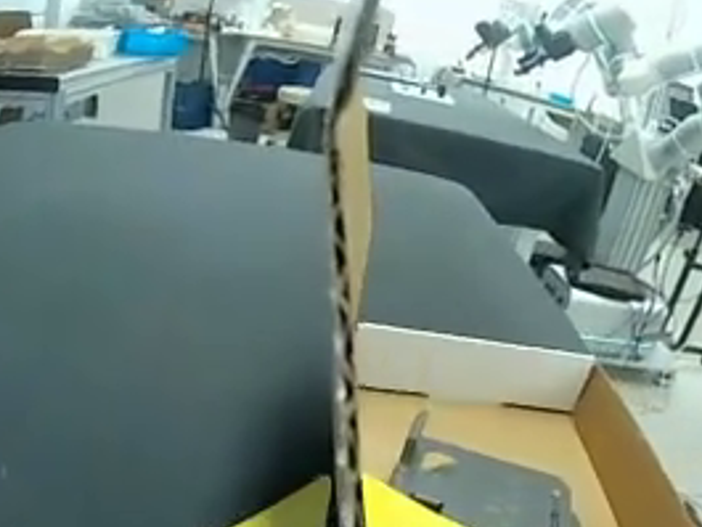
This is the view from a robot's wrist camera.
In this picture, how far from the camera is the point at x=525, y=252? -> Roughly 141.0 centimetres from the viewpoint.
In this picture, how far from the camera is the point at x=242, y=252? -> Roughly 43.9 centimetres from the viewpoint.
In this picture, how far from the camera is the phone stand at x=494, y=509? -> Roughly 21.5 centimetres from the viewpoint.
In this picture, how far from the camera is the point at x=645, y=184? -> Roughly 176.0 centimetres from the viewpoint.
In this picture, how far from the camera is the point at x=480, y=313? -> Roughly 41.6 centimetres from the viewpoint.
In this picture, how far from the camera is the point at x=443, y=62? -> Roughly 430.7 centimetres from the viewpoint.
